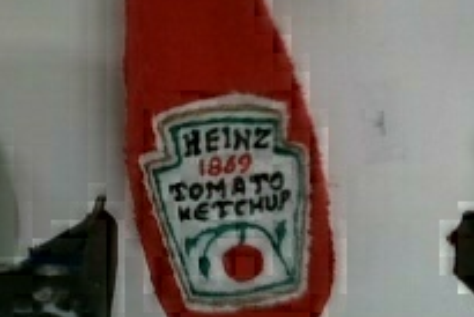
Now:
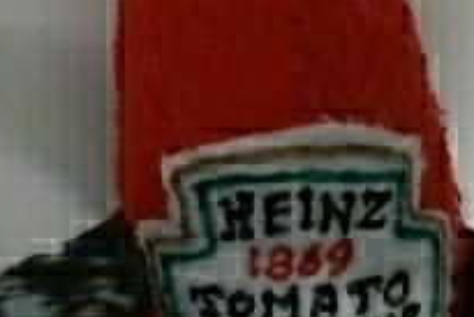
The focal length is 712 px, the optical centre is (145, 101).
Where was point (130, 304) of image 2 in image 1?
on the gripper
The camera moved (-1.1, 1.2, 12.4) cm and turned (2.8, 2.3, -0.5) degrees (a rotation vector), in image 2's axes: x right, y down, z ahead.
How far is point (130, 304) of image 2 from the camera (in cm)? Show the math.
Match in image 1: it moves with the camera, so can't triangulate
Depth by eye ≈ 11.2 cm
